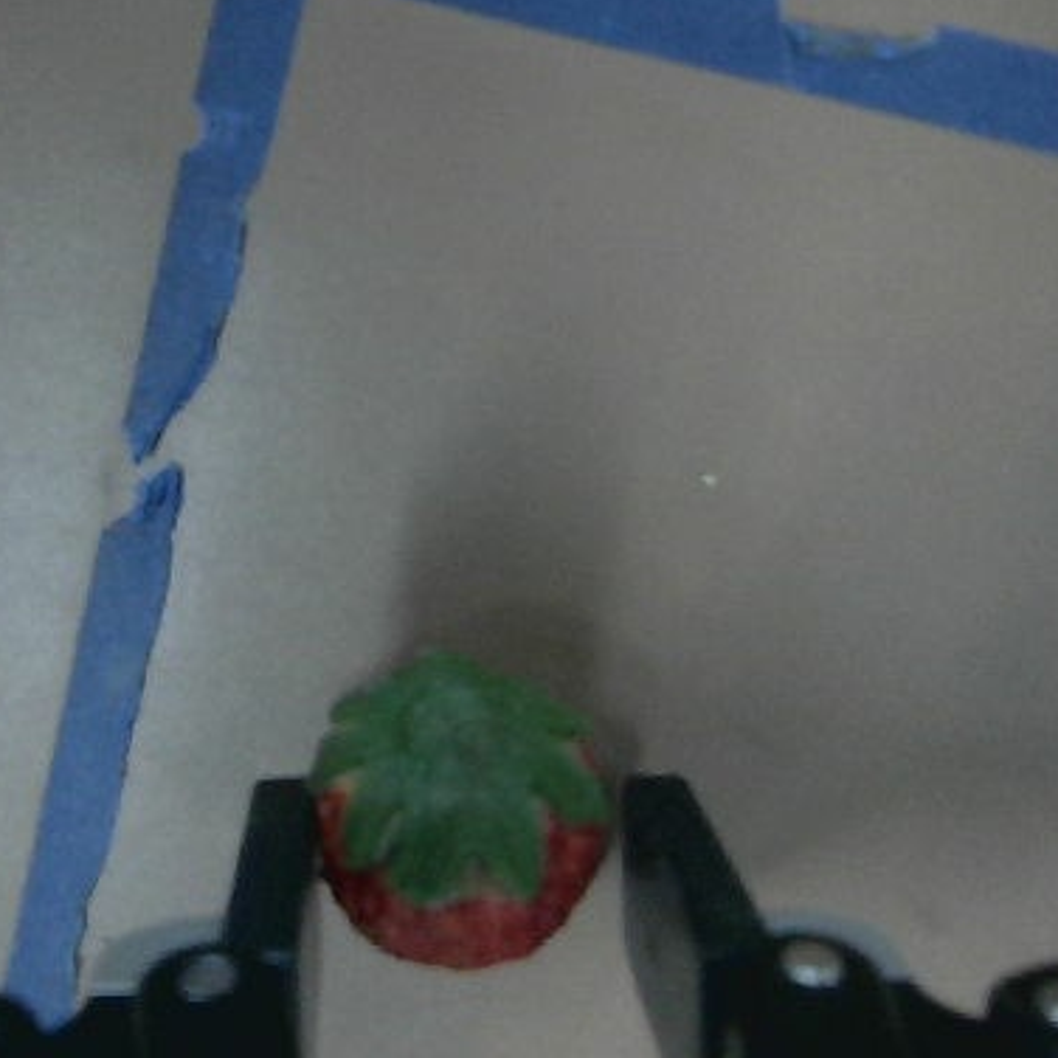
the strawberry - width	3 centimeters
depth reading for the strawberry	14 centimeters
